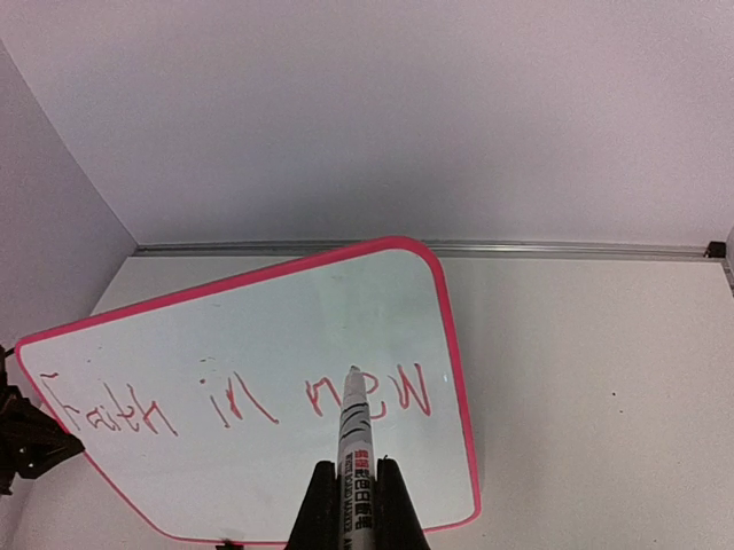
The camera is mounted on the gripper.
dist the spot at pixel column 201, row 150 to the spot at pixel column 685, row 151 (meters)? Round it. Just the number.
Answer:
0.69
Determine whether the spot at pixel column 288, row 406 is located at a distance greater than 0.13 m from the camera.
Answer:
Yes.
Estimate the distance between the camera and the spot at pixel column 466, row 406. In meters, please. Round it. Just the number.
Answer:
0.24
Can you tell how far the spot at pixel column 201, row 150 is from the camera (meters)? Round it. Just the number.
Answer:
0.57
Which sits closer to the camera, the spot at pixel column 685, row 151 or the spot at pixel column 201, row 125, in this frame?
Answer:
spot at pixel column 685, row 151
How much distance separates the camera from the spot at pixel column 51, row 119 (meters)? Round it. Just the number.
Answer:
0.57
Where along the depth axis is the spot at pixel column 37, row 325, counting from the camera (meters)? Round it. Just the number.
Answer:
0.58
